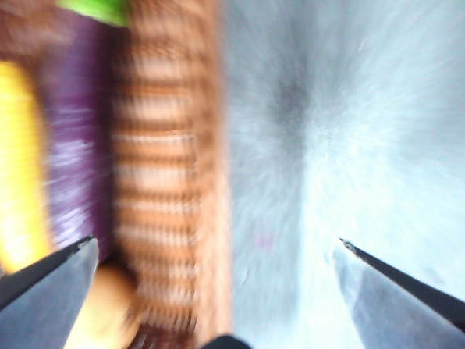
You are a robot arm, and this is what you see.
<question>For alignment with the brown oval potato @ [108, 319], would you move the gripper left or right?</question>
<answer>left</answer>
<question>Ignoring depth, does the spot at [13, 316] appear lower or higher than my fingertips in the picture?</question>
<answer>lower</answer>
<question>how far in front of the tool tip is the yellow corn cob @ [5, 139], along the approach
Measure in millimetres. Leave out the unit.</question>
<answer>74</answer>
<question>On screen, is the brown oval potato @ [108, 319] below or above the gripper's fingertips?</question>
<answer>below</answer>
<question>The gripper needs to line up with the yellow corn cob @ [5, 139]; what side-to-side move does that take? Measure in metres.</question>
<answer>0.119 left</answer>
